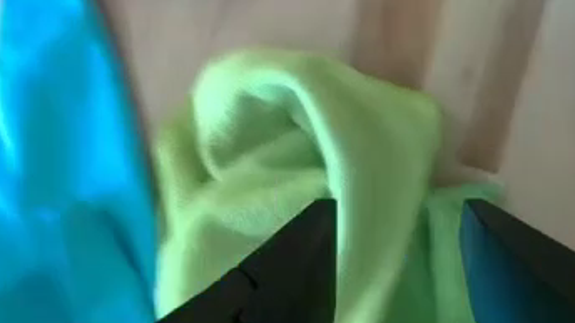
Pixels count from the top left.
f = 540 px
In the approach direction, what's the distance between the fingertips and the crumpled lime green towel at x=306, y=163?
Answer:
Around 12.2 centimeters
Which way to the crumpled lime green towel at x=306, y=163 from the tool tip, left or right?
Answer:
Left
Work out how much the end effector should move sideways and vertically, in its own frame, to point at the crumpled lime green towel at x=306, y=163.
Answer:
3.3 centimeters to the left, 3.9 centimeters down
